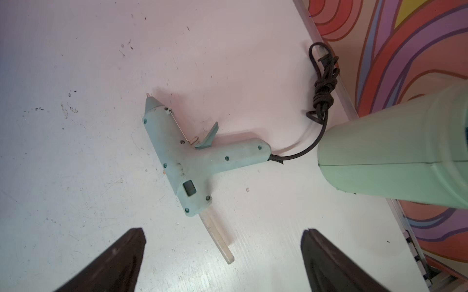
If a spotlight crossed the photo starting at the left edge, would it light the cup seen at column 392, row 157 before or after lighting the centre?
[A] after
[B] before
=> A
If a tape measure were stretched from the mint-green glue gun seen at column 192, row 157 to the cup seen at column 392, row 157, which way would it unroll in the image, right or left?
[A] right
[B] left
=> A
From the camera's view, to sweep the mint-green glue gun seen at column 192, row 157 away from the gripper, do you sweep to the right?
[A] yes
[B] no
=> B
